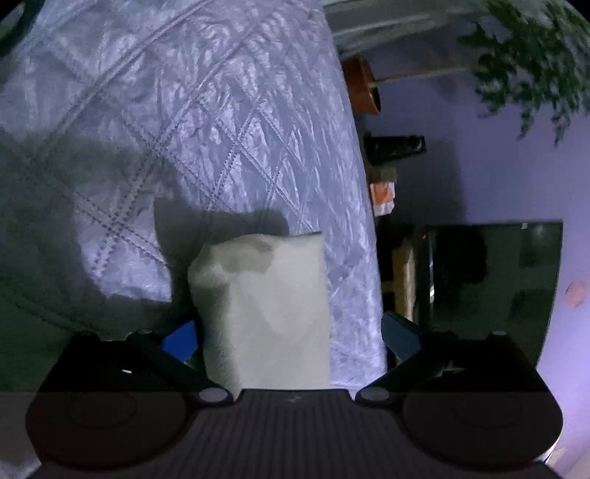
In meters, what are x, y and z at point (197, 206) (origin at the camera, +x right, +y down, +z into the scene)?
(-0.052, -0.024, 0.141)

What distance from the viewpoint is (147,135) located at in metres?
0.111

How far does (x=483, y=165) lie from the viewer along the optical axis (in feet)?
3.364

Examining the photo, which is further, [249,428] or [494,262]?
[494,262]

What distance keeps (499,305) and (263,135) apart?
4.001 ft

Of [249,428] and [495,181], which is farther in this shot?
[495,181]

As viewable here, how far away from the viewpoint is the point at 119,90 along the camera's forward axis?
3.68 inches

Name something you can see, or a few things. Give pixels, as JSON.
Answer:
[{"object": "cloth", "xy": [266, 313]}]

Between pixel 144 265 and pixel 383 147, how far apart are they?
108.1cm

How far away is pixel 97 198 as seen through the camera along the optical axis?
0.091m

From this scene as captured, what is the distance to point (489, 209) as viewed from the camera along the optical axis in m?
1.079

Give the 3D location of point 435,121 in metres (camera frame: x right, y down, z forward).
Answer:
(0.657, -0.609, 1.057)

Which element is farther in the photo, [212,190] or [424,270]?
[424,270]

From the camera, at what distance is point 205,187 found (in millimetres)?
146

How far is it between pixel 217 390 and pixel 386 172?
4.327ft

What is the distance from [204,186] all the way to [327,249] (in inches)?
6.67

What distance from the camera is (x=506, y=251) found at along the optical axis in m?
0.859

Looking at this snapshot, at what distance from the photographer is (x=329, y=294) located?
0.287 meters
